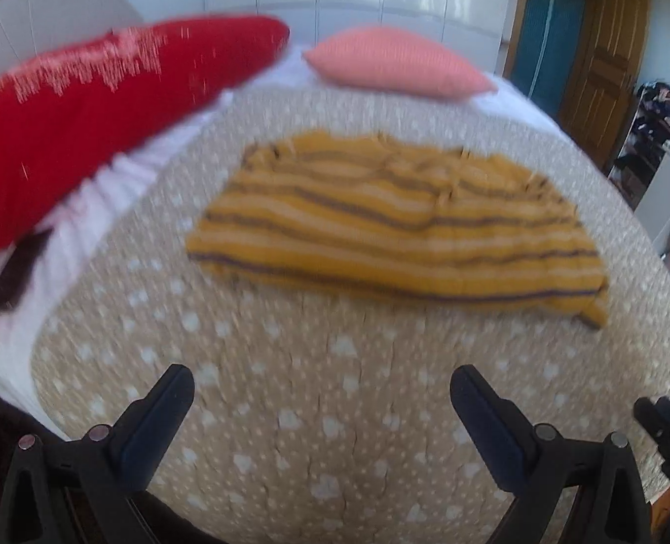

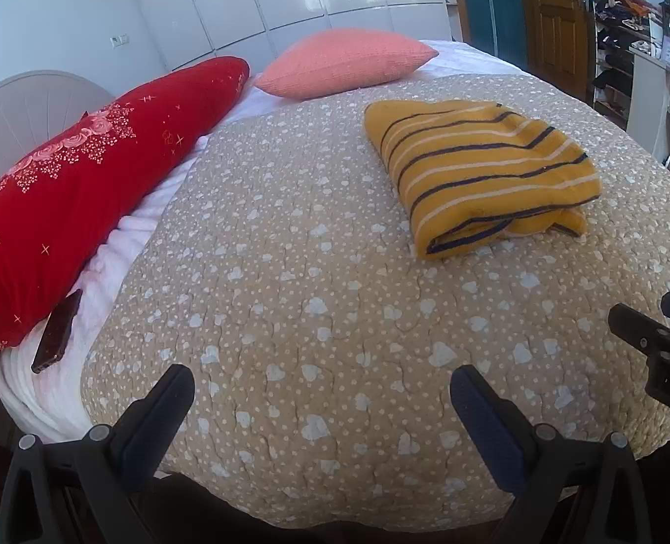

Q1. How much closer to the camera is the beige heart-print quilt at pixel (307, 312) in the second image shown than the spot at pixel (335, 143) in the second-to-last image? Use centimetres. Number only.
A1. 9.5

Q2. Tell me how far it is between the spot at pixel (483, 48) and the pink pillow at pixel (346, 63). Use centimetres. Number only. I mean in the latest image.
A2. 296.2

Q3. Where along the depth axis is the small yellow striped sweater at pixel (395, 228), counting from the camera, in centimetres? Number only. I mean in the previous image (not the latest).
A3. 24.4

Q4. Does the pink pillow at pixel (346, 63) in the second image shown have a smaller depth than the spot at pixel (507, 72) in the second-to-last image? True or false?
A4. true

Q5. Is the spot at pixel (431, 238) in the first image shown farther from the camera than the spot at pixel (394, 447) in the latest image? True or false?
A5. true

